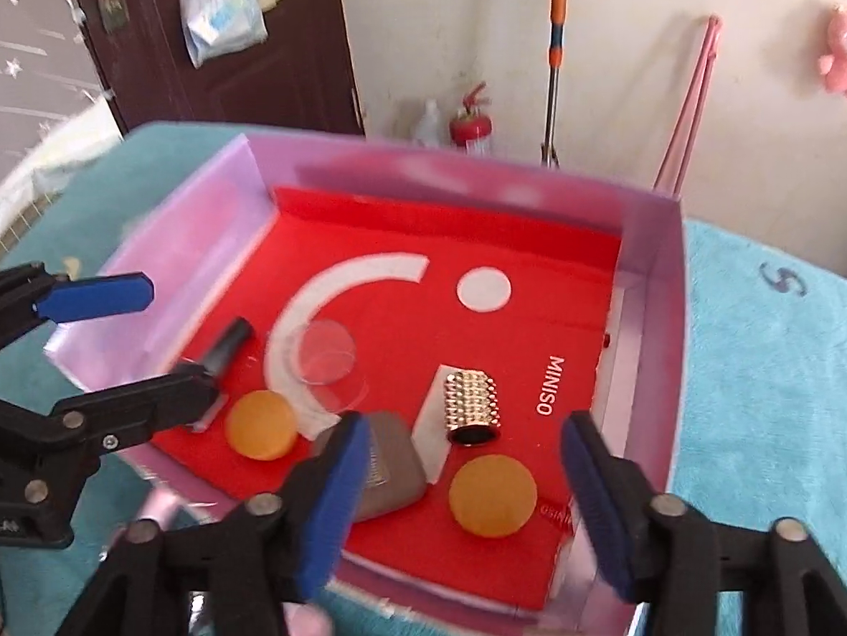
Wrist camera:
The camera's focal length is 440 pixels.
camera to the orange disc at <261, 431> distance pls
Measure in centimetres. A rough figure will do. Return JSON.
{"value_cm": 20}
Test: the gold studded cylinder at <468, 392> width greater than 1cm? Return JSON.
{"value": true}
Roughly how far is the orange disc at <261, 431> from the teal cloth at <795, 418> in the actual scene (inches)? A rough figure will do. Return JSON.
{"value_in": 12}
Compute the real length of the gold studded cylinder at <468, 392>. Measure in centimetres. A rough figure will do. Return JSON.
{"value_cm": 4}
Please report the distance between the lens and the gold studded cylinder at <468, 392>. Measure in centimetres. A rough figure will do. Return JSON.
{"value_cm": 20}
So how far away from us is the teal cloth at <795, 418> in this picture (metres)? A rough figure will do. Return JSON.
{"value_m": 0.20}
